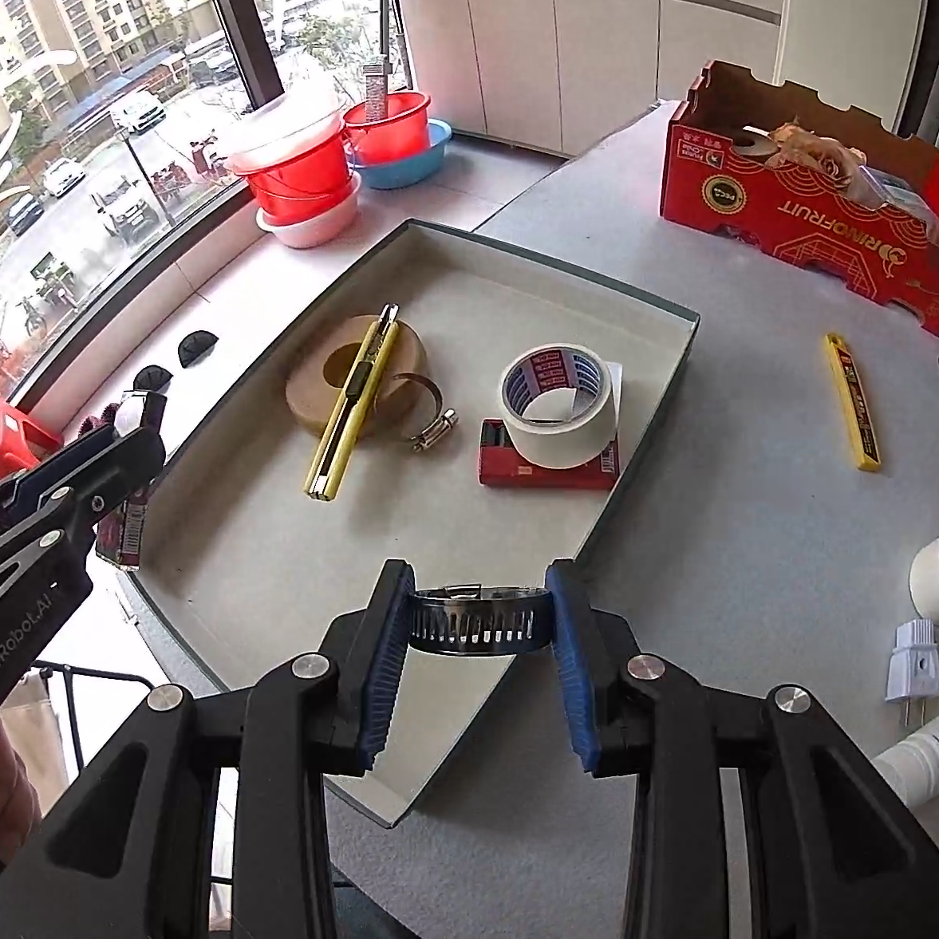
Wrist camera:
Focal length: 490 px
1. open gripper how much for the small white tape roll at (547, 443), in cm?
Something like 4.9 centimeters.
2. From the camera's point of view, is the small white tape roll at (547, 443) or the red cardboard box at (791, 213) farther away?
The red cardboard box is the farther one.
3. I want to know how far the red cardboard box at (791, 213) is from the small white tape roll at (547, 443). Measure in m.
Estimated: 0.267 meters.
